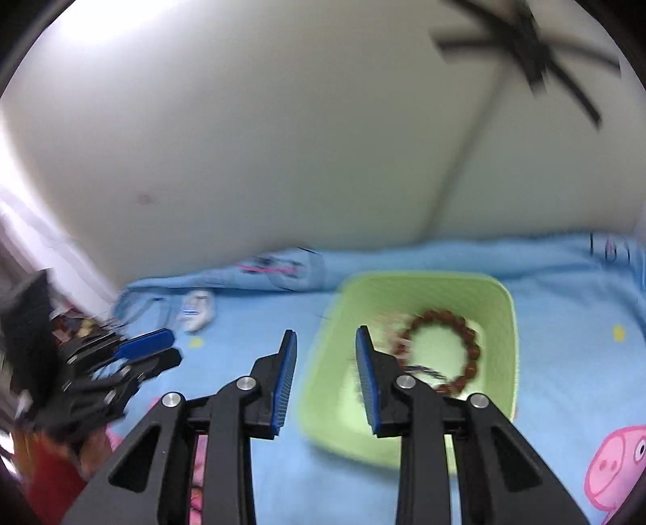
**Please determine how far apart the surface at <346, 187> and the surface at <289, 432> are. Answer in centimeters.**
27.8

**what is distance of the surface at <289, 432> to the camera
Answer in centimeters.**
22.3

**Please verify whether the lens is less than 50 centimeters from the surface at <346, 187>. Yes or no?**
Yes.

